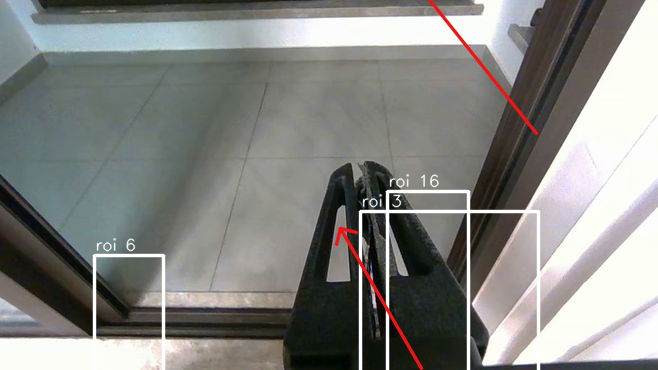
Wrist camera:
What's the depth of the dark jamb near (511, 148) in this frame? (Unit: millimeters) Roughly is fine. about 531 mm
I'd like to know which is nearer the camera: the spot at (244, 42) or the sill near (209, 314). the sill near (209, 314)
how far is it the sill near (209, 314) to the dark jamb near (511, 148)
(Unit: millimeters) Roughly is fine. about 906 mm
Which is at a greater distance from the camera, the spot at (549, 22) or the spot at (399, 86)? the spot at (399, 86)
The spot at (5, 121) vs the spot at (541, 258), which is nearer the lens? the spot at (541, 258)
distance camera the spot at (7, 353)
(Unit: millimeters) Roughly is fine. about 977 mm
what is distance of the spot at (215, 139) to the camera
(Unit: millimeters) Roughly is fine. about 1568 mm
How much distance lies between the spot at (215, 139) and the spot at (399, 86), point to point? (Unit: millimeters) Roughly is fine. about 935 mm
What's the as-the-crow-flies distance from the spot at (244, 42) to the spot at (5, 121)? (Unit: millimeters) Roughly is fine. about 1230 mm
